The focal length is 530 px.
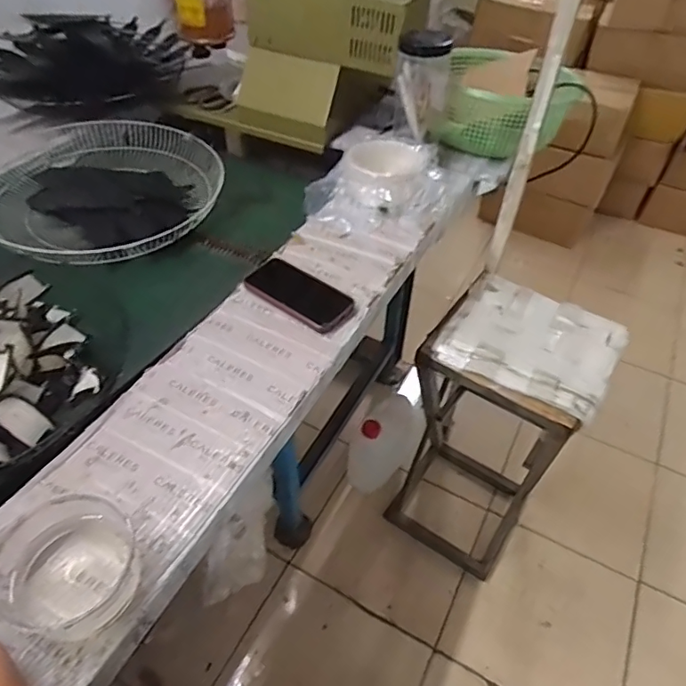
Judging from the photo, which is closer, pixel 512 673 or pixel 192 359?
pixel 192 359

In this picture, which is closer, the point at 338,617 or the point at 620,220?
the point at 338,617

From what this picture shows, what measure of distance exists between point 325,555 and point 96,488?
0.91m

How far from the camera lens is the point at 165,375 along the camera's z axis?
2.219 ft

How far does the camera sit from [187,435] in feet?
2.01

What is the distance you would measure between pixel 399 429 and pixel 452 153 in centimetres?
72.8

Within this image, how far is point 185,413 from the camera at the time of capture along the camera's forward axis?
24.94 inches

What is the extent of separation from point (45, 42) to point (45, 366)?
2.995ft

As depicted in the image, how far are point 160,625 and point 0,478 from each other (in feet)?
2.60

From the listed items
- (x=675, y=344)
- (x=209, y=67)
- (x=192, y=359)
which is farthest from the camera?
(x=675, y=344)

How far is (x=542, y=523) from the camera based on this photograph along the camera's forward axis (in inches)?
55.38

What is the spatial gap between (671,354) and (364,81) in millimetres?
1454

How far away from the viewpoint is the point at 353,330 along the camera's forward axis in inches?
29.31

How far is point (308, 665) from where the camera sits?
3.883 ft

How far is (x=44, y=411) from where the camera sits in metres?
0.67

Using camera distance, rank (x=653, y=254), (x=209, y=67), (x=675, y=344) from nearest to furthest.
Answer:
(x=209, y=67), (x=675, y=344), (x=653, y=254)

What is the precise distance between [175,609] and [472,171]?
1145 mm

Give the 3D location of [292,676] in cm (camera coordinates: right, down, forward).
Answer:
(-11.3, 74.0, 116.6)

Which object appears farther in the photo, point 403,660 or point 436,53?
point 403,660

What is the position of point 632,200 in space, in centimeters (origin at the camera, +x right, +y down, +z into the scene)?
(126.9, -62.4, 235.9)

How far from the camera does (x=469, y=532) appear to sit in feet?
4.52

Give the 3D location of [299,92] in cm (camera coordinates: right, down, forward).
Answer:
(-10.4, -59.4, 127.9)

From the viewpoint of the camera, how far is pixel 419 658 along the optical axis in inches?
46.58
